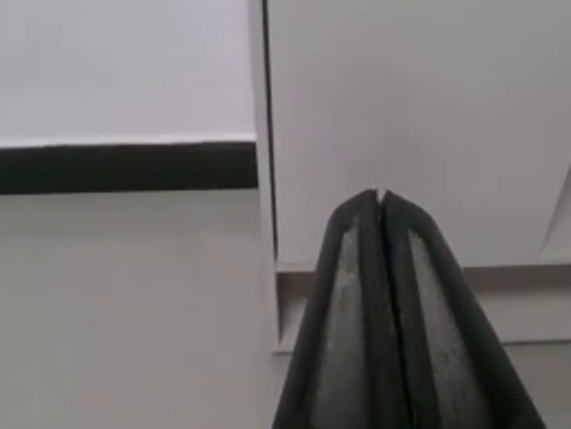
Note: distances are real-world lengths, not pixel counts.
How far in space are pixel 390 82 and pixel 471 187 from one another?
12.0cm

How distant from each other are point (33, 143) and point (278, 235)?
36.9 cm

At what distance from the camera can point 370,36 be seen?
0.45 m

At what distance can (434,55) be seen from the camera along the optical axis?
1.510 feet

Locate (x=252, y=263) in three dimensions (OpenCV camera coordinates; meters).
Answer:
(-0.034, 0.053, 0.758)

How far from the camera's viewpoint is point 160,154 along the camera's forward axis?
0.80 metres

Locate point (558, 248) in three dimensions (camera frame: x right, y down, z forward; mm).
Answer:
(240, 30, 608)

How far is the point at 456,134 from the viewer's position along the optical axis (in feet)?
1.66

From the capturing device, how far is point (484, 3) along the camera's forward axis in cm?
43.7

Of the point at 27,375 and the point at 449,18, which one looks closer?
the point at 449,18

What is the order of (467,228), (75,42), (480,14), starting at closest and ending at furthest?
1. (480,14)
2. (467,228)
3. (75,42)

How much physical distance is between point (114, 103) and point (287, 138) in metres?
0.33

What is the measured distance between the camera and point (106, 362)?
0.69 m

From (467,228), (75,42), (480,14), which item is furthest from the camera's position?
(75,42)

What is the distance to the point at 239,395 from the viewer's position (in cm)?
66.4

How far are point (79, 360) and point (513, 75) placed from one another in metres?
0.48

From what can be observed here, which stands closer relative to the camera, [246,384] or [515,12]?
[515,12]

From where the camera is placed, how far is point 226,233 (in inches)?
30.94

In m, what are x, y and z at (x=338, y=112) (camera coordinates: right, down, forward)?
(0.036, -0.069, 0.488)

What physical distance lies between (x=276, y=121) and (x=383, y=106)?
7.4cm

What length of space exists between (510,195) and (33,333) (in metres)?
0.48

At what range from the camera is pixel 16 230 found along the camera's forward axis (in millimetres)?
796

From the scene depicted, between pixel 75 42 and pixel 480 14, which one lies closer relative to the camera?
pixel 480 14
